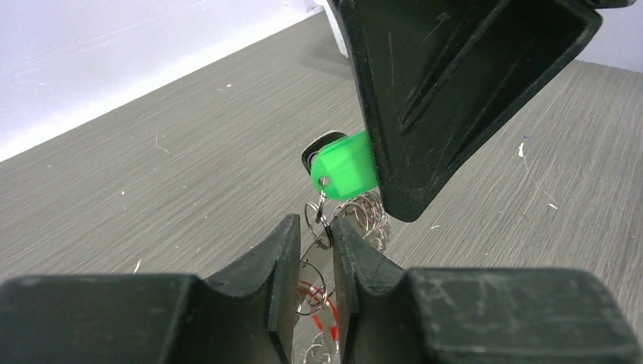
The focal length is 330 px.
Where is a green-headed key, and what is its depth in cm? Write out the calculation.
Location: (344, 167)
Edge pixels: (334, 141), (353, 197)
Apparent size = sqrt((353 - 334)^2 + (197 - 141)^2) = 59 px
Actual size ≈ 2.3 cm
Depth = focal length * actual size / apparent size = 330 * 2.3 / 59 = 12.9 cm
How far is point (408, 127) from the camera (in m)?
0.11
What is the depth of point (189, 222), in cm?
35.3
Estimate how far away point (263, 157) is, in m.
0.42
